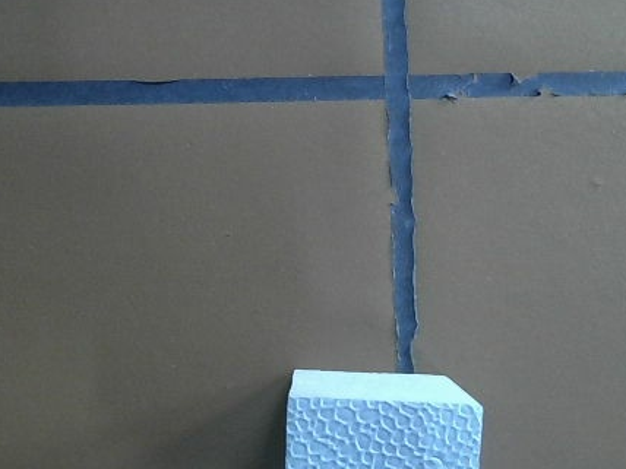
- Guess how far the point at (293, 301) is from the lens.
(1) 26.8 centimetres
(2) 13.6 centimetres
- (1)
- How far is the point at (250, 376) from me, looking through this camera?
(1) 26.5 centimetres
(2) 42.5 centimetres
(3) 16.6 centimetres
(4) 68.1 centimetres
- (1)
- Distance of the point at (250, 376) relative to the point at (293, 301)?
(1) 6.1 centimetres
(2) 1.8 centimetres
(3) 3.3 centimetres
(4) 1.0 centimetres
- (3)
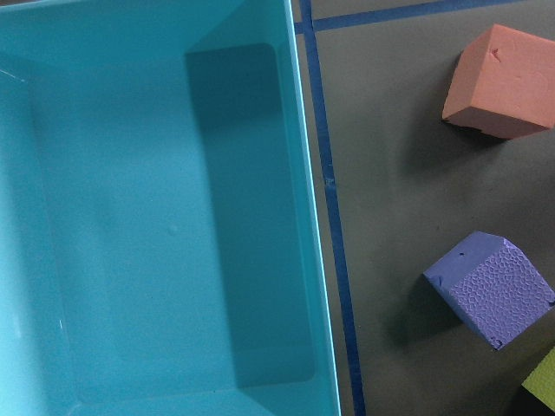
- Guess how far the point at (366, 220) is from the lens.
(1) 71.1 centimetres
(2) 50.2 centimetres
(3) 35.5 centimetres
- (3)
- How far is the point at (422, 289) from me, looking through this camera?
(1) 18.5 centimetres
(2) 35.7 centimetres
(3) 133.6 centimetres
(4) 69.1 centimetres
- (2)
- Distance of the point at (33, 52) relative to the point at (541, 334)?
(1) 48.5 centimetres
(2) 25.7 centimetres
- (1)
